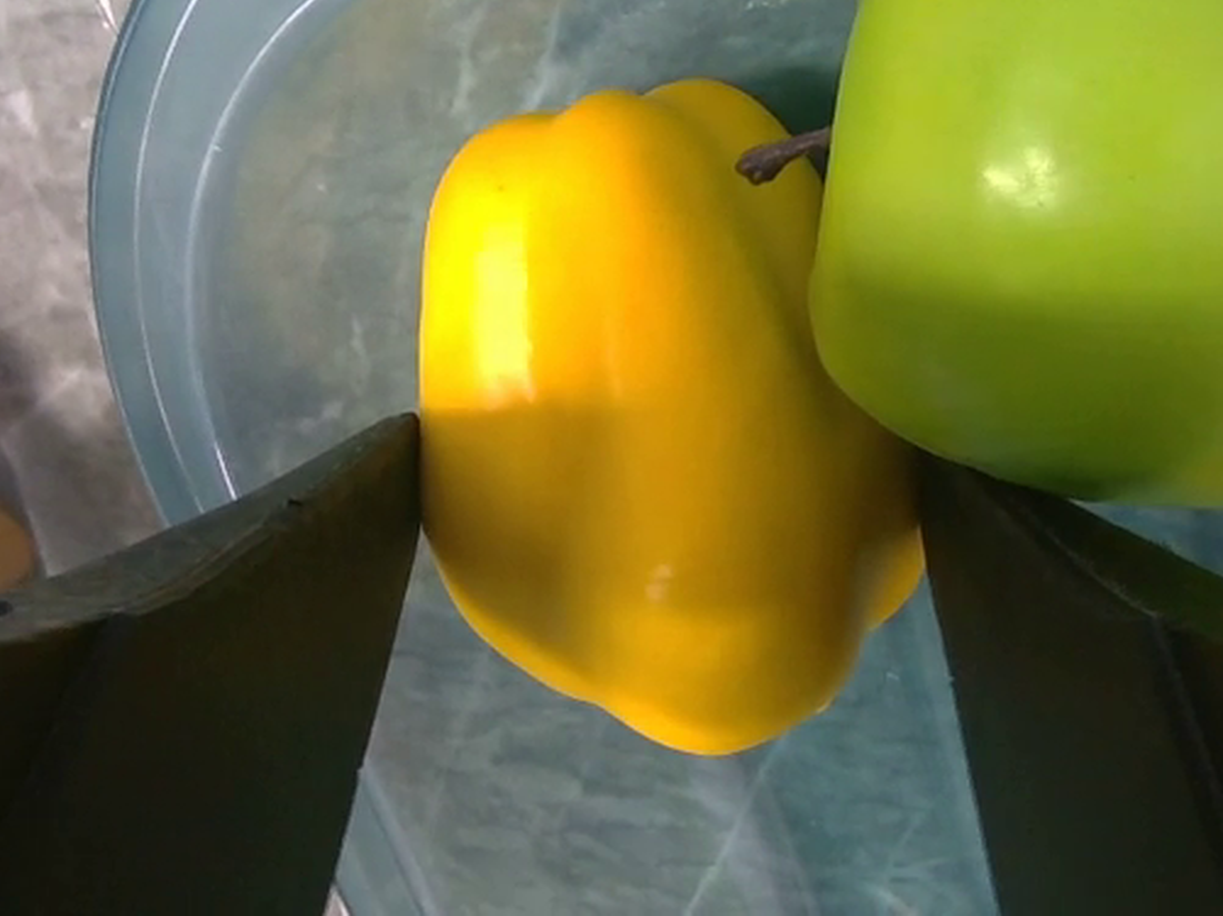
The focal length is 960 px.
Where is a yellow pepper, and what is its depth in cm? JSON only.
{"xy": [670, 523], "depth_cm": 11.4}
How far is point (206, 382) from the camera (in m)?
0.245
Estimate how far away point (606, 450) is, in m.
0.117
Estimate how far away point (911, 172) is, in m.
0.085
